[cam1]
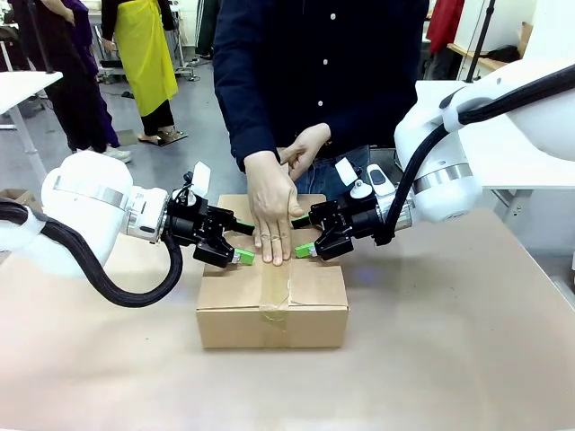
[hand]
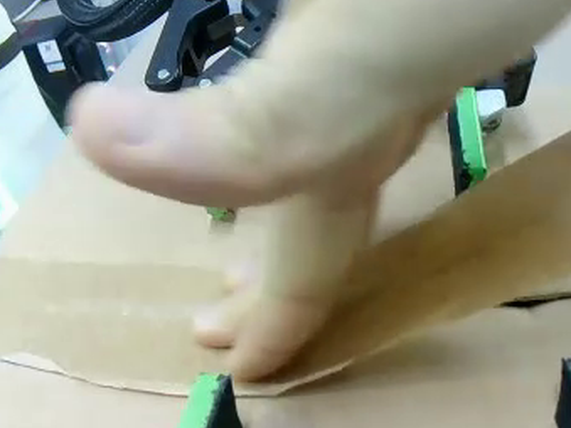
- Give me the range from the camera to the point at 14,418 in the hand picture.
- 30 cm
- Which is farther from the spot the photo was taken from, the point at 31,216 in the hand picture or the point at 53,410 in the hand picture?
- The point at 31,216 in the hand picture
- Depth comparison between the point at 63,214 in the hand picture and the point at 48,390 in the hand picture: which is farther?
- The point at 63,214 in the hand picture
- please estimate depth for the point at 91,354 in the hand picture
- 33 cm
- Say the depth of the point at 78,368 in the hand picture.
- 32 cm
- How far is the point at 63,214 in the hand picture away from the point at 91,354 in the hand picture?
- 14 cm
